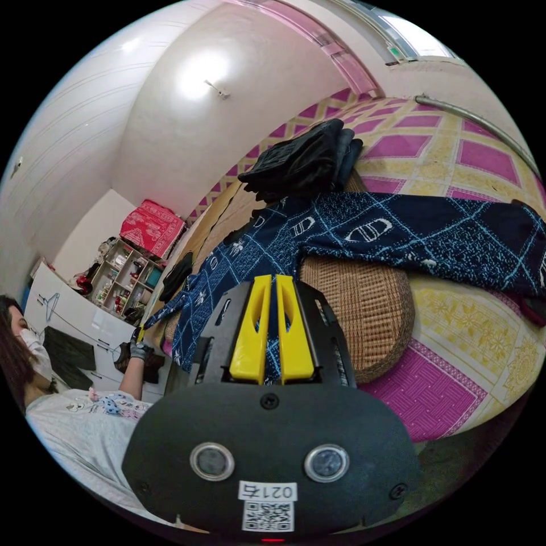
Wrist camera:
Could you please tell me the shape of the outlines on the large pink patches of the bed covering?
The large pink patches are four-sided, roughly like squares or diamonds.
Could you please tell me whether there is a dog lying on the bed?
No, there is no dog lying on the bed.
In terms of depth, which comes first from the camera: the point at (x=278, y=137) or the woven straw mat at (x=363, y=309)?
woven straw mat at (x=363, y=309)
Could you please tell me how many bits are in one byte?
Eight bits
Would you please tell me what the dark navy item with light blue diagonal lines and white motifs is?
It is a patterned piece of clothing with a long sleeve.
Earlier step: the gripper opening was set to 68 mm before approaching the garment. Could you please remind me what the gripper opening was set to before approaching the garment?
The gripper opening was set to 68 mm.
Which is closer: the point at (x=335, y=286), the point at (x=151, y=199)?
point at (x=335, y=286)
